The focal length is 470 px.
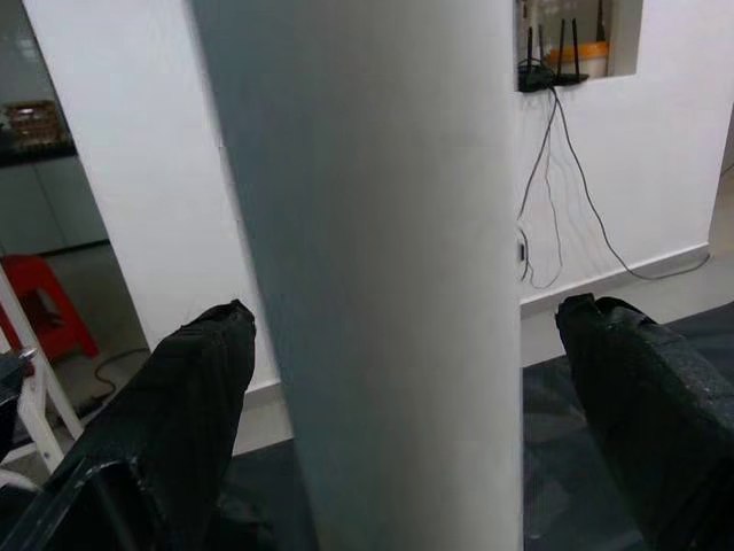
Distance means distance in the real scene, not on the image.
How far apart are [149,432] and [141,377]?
0.51 inches

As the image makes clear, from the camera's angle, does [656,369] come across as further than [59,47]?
No

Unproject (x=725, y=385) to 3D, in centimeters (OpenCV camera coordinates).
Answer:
(5.3, 1.7, 6.8)

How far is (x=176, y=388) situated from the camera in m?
0.070

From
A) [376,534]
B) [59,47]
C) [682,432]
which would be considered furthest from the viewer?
[59,47]

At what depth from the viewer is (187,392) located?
72 mm

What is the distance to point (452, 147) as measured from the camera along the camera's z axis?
6.8 centimetres

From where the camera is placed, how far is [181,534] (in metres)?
0.068

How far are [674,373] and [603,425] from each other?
0.052 feet

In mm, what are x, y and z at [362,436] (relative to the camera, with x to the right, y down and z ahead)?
(0, 30, 83)

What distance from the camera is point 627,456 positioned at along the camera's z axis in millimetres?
74

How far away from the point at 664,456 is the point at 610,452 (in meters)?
0.011

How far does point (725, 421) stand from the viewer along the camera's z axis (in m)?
0.061

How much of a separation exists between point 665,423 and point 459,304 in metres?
0.034

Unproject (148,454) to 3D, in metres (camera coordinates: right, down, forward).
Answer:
(-0.029, 0.025, 0.061)

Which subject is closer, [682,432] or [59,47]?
[682,432]

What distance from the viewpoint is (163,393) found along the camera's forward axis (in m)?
0.069

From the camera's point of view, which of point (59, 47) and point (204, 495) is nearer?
point (204, 495)

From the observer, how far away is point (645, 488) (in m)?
0.071

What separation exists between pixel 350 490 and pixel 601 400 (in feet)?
0.162

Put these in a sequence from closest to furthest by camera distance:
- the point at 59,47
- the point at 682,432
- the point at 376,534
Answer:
the point at 682,432
the point at 376,534
the point at 59,47

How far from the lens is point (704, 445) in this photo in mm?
61
